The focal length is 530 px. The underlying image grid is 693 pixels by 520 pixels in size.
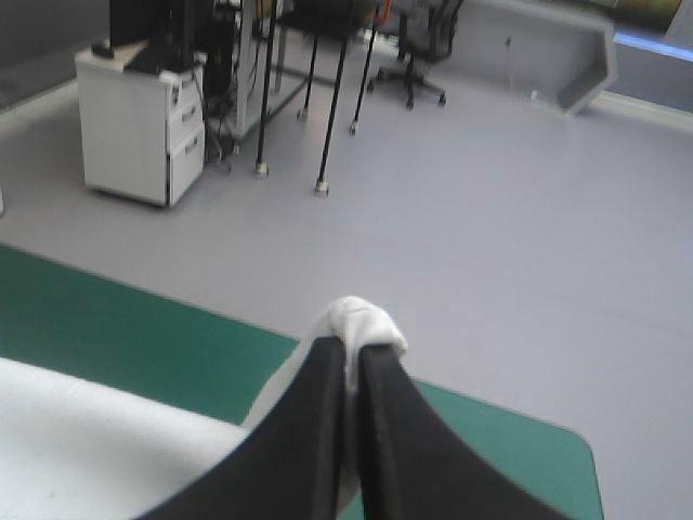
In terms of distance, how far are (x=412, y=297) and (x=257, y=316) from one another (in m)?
0.625

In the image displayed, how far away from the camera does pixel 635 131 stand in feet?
13.490

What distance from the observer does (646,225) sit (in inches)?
116.43

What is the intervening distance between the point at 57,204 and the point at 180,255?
0.613 metres

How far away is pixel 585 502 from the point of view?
2.257 ft

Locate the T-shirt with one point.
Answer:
(363, 320)

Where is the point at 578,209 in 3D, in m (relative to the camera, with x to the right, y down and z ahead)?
(1.299, -0.140, 2.990)

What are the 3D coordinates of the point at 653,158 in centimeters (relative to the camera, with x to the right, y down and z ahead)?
(213.0, -52.6, 372.9)

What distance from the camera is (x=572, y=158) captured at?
3.558 meters

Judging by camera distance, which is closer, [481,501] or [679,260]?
[481,501]

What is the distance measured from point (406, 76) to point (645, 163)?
1747mm

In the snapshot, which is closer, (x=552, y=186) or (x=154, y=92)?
(x=154, y=92)

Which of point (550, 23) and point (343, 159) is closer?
point (343, 159)

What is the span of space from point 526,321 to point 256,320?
1.064 m

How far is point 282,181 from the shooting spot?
274.0 centimetres

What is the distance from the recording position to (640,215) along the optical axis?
3048 millimetres

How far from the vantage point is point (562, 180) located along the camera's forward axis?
3.276m

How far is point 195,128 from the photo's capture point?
247.2 cm
